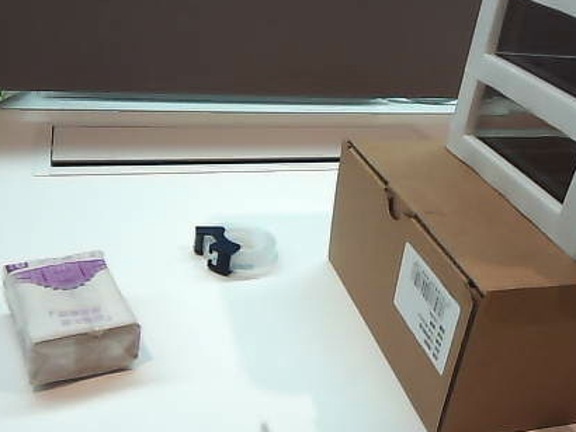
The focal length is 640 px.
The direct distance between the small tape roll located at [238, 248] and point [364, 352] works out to 11.5 cm.
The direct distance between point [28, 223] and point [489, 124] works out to 31.6 cm.
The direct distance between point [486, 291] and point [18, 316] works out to 23.1 cm.
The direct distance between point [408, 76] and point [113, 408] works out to 55.1 cm.
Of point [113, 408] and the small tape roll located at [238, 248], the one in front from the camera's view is point [113, 408].
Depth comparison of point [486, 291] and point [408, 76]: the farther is point [408, 76].
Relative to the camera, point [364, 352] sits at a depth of 36.4 cm.
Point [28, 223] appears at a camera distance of 45.1 cm.
